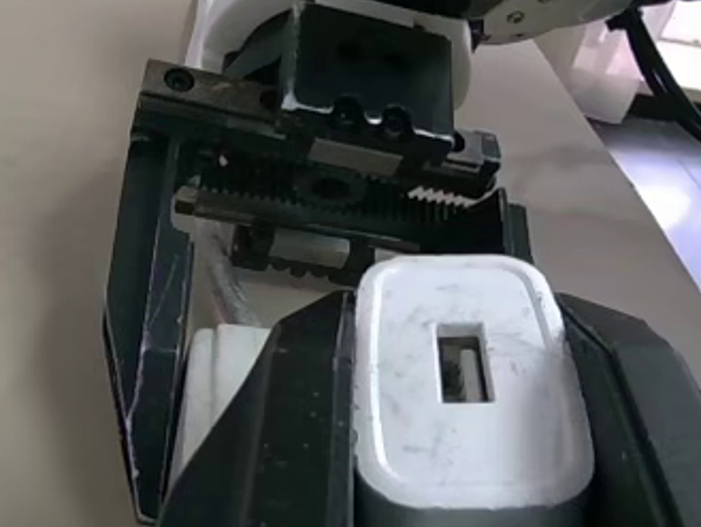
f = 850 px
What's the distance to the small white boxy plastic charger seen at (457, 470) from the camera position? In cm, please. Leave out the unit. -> 7.4
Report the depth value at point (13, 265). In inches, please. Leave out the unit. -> 8.0
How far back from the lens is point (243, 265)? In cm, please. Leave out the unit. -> 20.0
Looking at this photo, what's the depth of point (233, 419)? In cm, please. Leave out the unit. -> 7.8
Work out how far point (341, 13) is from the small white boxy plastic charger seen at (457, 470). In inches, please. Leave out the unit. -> 4.6
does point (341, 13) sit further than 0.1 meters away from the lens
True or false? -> True
